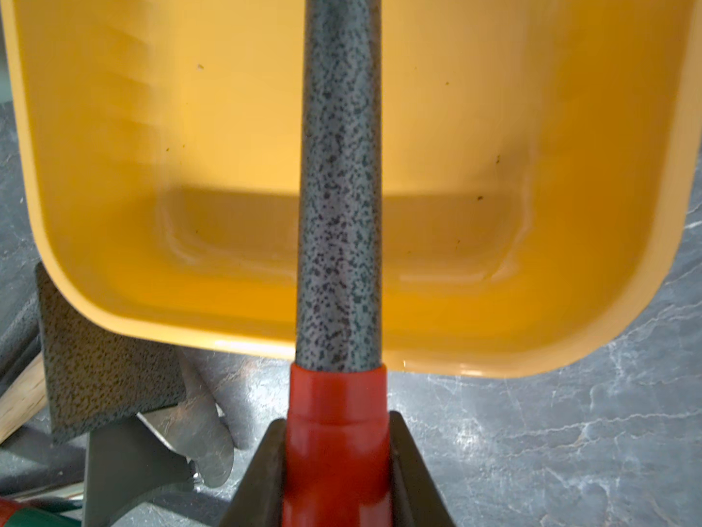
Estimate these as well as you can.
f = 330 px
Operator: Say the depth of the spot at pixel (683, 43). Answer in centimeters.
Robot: around 10.1 cm
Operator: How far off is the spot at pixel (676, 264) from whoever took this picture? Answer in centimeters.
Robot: around 16.8 cm
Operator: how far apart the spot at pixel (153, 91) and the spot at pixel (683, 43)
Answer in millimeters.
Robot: around 233 mm
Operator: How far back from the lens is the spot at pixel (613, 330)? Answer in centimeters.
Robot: around 10.8 cm
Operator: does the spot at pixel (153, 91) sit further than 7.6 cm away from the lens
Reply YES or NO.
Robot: YES
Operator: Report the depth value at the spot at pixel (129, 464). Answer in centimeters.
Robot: around 17.1 cm
